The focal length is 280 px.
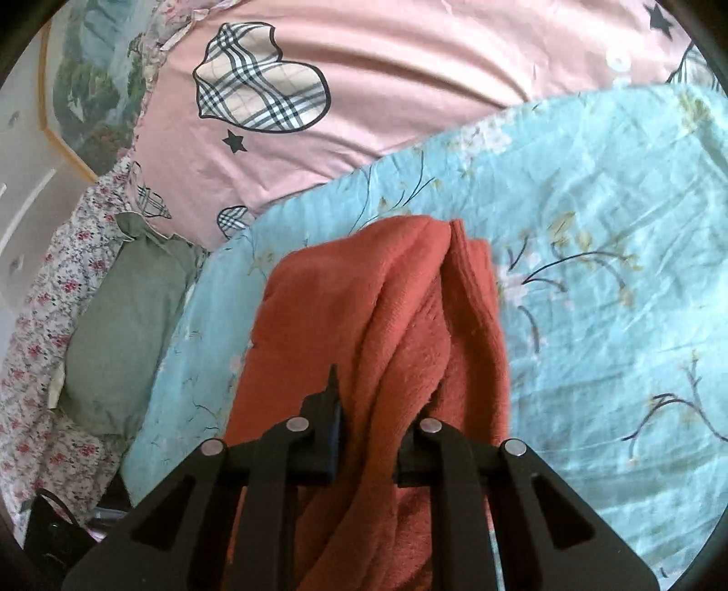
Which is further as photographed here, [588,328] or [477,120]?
[477,120]

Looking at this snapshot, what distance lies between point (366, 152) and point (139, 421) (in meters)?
0.761

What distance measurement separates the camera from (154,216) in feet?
1.852

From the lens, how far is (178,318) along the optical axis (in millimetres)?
590

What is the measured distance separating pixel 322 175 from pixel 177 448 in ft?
1.597

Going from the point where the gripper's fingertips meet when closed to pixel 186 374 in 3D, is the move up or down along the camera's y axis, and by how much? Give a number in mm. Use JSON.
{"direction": "down", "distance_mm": 93}

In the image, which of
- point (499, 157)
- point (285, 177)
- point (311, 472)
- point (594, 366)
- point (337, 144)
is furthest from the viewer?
point (285, 177)

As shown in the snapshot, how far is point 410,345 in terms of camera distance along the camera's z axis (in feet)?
0.340

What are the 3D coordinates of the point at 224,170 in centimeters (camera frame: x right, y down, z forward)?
(-21.8, -21.3, 37.5)

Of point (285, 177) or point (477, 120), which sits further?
point (285, 177)

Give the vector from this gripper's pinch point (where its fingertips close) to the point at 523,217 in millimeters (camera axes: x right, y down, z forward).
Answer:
(109, -95, 32)

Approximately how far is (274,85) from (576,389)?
376 millimetres

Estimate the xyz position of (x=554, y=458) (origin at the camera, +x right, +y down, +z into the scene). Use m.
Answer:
(0.094, 0.075, 0.097)

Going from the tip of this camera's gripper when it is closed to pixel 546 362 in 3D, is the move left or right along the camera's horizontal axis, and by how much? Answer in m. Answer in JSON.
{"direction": "right", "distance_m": 0.095}

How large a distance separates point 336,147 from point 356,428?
1.055 feet

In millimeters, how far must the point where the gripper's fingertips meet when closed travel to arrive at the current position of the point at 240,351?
266

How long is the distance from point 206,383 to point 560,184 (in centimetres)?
48.6

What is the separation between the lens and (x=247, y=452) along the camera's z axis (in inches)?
2.75

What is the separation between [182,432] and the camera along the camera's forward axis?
37.0 cm

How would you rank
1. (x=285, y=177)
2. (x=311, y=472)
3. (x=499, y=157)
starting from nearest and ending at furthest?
(x=311, y=472) < (x=499, y=157) < (x=285, y=177)

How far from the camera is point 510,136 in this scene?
0.620ft

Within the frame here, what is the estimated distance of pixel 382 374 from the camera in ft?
0.320

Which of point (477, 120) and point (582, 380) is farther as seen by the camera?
point (477, 120)

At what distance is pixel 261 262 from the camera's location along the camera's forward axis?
402mm

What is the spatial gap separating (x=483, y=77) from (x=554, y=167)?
115 mm

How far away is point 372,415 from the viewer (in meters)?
0.090

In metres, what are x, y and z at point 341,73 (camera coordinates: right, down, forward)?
(-0.020, -0.234, 0.215)
